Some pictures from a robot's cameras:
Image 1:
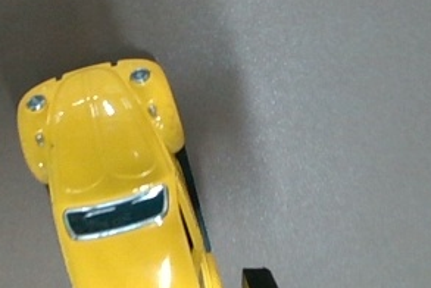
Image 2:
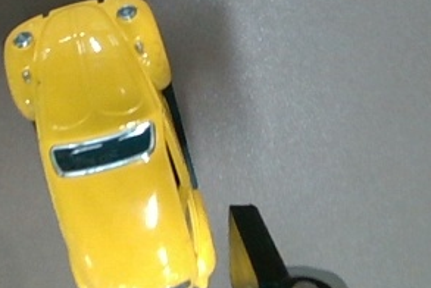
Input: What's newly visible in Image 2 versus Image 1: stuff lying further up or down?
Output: down
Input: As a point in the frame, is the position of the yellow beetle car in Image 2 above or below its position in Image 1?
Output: above
